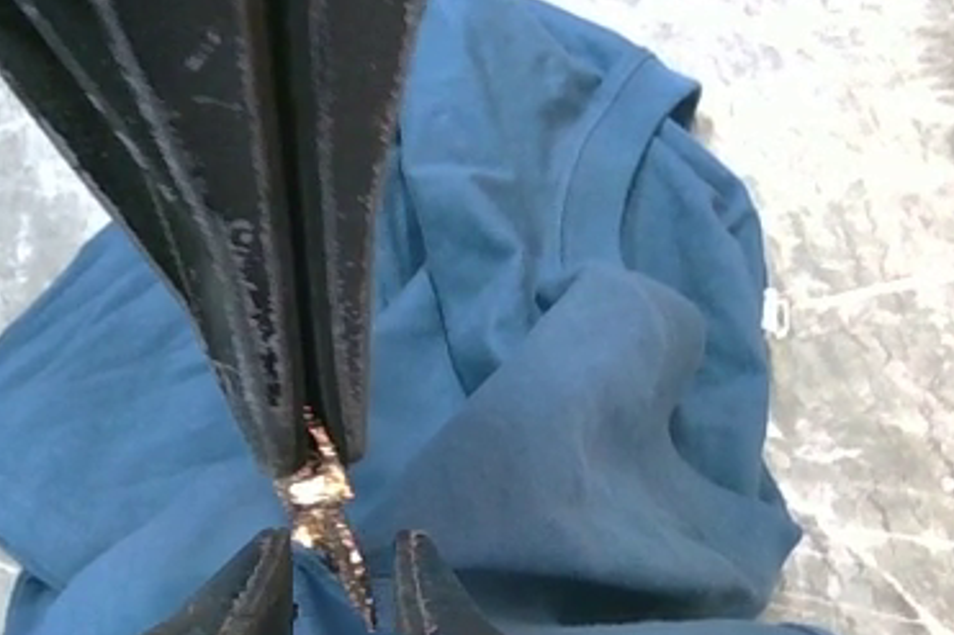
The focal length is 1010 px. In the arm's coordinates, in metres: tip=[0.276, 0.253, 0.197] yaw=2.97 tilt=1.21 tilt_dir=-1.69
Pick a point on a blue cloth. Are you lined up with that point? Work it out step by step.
Blue cloth: pixel (518, 147)
Where the gripper would land, going straight down: (338, 557)
Offset right in the image ≈ 0.032 m
Offset up in the image ≈ 0.163 m
Image right, in the arm's axes = (cos(yaw), sin(yaw)) = (cos(2.97), sin(2.97)) = (-0.985, 0.171)
Image up, in the arm's axes = (-sin(yaw), cos(yaw)) = (-0.171, -0.985)
Move = offset right × image right + offset up × image up = 0.032 × (-0.985, 0.171) + 0.163 × (-0.171, -0.985) = (-0.059, -0.155) m
Target = tip + move = (0.276, 0.253) + (-0.059, -0.155) = (0.217, 0.098) m
Distance to move = √((-0.059)² + (-0.155)²) = 0.166 m
Lined up (within 0.02 m)? 0.166 ≥ 0.02, so no
